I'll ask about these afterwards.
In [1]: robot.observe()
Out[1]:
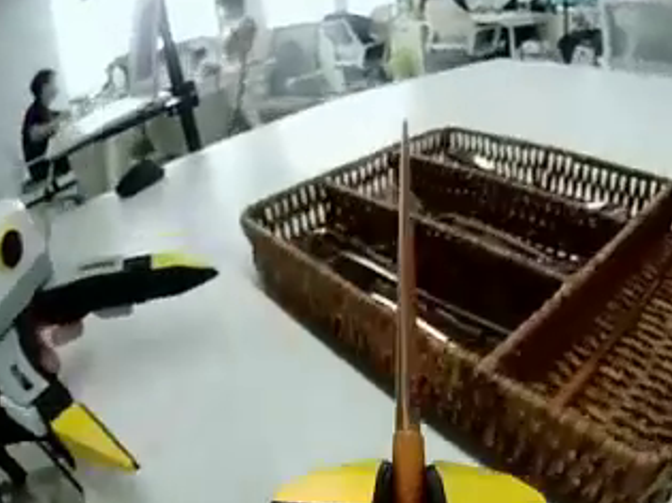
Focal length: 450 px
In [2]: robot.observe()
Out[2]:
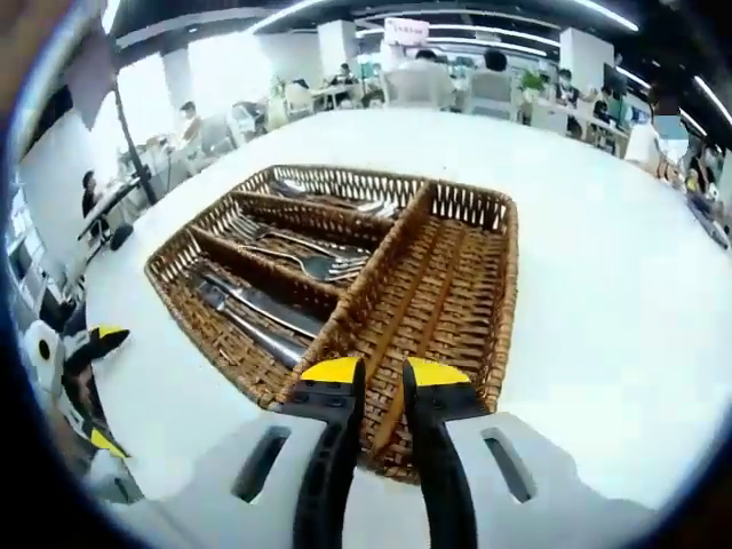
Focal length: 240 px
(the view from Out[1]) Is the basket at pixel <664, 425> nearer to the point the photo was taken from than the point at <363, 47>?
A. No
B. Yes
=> B
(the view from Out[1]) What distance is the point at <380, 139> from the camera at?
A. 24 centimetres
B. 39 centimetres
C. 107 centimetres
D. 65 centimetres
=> D
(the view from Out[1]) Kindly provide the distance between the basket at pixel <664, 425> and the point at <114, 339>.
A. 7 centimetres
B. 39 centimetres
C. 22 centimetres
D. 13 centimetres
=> B
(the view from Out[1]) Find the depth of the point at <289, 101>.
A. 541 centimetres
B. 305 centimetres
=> B
